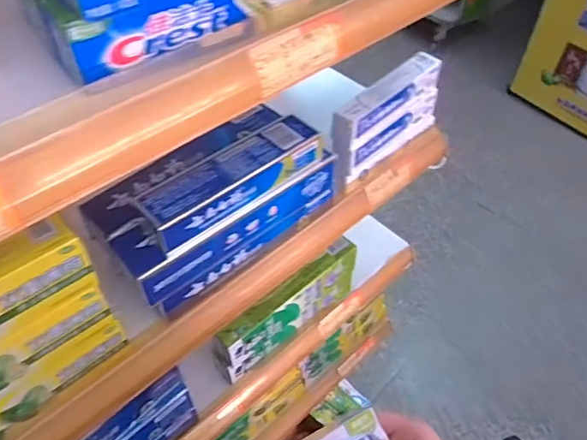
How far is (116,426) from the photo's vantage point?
1.808ft

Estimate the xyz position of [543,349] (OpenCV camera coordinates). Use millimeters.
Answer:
(898, 465, 1779)

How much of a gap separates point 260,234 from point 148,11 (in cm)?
25.5

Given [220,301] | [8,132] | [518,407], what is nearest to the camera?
[8,132]

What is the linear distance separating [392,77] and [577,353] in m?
1.541

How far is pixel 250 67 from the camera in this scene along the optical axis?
1.178 feet

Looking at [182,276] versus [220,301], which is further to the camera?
[220,301]

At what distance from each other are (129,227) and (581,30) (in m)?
2.195

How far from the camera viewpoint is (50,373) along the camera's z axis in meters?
0.413

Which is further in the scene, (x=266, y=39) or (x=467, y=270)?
(x=467, y=270)

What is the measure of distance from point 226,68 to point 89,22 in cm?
9.7

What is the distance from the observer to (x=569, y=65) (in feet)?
7.204

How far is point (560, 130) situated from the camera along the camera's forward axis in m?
2.517

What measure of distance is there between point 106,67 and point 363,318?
0.769m

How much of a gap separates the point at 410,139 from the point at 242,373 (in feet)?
1.282

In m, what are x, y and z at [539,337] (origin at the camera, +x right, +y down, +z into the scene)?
(0.889, 0.425, 1.791)

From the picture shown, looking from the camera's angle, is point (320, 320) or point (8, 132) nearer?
point (8, 132)

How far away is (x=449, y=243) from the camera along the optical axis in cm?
199.7

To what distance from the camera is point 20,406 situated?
16.28 inches

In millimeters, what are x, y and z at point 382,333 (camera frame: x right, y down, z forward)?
(193, 244, 1083)

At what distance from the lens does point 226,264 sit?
505mm

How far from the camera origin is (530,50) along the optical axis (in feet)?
7.552

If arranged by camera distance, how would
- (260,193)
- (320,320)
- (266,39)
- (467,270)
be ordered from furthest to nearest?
(467,270), (320,320), (260,193), (266,39)
